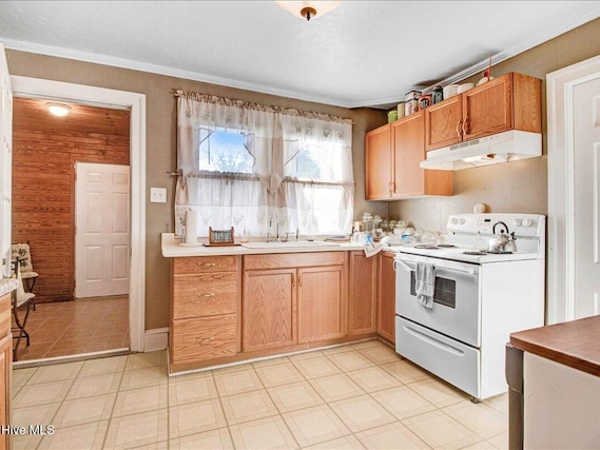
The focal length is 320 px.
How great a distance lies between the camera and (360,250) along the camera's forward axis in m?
2.86

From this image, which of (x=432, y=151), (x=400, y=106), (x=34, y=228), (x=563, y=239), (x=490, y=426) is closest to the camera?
(x=490, y=426)

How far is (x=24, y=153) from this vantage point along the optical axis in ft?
13.4

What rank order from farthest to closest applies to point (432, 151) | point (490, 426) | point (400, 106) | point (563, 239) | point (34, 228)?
point (34, 228) → point (400, 106) → point (432, 151) → point (563, 239) → point (490, 426)

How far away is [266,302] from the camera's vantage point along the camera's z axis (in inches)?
98.8

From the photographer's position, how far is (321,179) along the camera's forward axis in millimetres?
3328

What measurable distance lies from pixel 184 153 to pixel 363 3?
176cm

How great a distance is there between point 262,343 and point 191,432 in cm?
89

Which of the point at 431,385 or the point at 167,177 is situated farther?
the point at 167,177

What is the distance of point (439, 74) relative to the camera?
9.24ft

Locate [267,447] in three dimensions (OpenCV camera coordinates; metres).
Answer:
(-0.16, 1.10, 1.57)

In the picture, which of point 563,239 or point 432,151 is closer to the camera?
point 563,239

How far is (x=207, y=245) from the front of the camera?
269cm

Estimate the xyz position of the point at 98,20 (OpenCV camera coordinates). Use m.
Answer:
(-1.31, -1.33, 2.05)

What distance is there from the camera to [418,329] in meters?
2.38

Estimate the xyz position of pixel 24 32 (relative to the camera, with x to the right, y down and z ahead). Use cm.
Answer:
(-192, -134, 218)

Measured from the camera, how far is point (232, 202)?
2.93m

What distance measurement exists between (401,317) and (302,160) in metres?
1.75

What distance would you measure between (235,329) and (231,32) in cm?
212

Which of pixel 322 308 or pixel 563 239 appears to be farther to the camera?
pixel 322 308

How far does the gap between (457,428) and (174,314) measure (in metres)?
1.85

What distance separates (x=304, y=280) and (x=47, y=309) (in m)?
3.42

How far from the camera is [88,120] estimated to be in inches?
151
